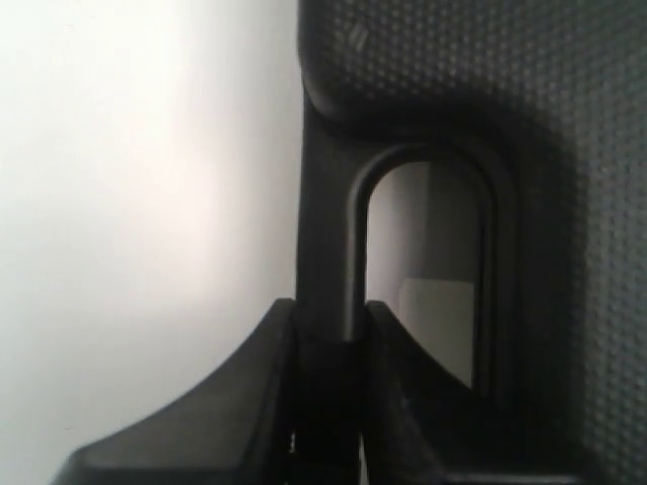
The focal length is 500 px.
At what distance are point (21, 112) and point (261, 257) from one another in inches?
3.44

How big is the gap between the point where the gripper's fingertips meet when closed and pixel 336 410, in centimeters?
2.1

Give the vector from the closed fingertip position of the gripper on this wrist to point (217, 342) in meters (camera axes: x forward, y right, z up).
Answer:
(0.021, -0.031, 0.000)

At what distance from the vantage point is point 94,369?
147 millimetres

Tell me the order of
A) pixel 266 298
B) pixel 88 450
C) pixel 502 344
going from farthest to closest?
pixel 266 298 > pixel 502 344 > pixel 88 450

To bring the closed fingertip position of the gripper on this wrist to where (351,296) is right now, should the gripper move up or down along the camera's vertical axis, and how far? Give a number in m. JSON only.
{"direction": "up", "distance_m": 0.019}

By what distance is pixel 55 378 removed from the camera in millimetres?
149

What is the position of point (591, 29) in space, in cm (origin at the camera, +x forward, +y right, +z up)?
(7.1, 3.8, 2.7)

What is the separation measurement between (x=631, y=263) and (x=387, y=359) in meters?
0.041

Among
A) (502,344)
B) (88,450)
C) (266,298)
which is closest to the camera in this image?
(88,450)

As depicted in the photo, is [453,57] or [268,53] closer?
[453,57]

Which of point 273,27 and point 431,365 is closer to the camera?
point 431,365

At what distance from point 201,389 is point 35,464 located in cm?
10.7

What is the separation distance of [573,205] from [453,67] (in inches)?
1.05

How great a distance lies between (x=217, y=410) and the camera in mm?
68

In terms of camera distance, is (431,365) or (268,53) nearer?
(431,365)

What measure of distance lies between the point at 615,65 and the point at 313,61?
4.3 cm

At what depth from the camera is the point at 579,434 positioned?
0.250 ft

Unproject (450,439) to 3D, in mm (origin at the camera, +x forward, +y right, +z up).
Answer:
(61, 15, -26)

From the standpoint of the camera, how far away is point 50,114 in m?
0.152

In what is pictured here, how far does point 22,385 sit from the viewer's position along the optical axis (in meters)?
0.150

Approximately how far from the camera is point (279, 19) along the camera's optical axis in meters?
0.141

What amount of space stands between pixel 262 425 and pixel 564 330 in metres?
0.046

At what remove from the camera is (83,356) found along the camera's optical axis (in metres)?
0.148

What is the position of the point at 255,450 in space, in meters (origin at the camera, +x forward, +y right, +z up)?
(0.057, -0.008, -0.026)

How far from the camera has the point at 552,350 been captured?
0.076 m

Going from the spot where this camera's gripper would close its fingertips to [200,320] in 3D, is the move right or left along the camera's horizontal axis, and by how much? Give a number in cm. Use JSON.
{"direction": "left", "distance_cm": 3.6}
